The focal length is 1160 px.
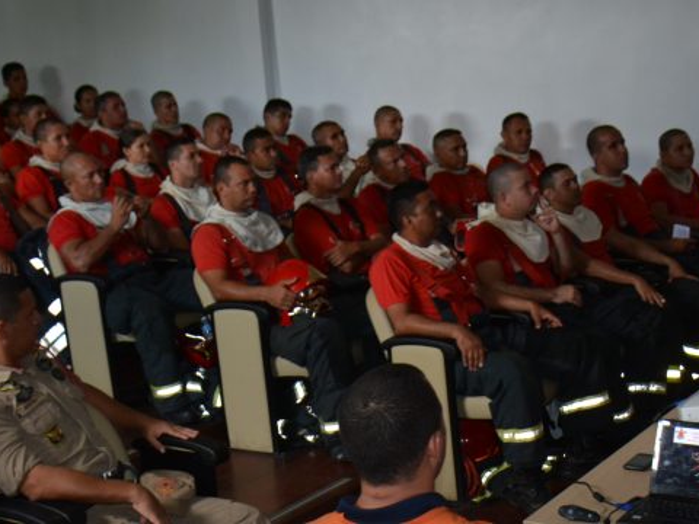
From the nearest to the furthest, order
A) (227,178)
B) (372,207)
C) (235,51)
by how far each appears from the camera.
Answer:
(227,178) → (372,207) → (235,51)

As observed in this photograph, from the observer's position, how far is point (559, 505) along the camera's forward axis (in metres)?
2.78

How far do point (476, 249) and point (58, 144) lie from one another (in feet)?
9.16

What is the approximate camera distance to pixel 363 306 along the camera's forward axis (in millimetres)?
4832

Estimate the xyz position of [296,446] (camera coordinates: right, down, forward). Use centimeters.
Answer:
(-22, 75, 473)

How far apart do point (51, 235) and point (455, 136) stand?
2545 mm

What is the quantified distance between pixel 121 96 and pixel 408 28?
2.45m

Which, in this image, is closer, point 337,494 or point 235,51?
point 337,494

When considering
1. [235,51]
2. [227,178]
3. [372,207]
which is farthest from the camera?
[235,51]

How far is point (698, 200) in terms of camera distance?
624 centimetres

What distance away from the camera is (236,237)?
193 inches

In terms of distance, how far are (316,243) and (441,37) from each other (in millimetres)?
2857

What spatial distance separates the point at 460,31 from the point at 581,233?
2714 mm

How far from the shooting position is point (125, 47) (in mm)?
8976

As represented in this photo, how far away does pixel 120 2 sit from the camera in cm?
894

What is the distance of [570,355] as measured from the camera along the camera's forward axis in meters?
4.27

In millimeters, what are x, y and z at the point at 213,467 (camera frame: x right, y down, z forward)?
(-365, 553, 3121)

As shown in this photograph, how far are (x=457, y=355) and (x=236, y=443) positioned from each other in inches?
45.1

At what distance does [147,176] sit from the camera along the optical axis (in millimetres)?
6612

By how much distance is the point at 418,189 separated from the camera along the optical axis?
14.3 ft

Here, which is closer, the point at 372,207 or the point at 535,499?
the point at 535,499

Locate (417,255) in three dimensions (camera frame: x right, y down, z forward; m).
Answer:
(0.25, -0.02, 4.33)

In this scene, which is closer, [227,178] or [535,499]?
[535,499]
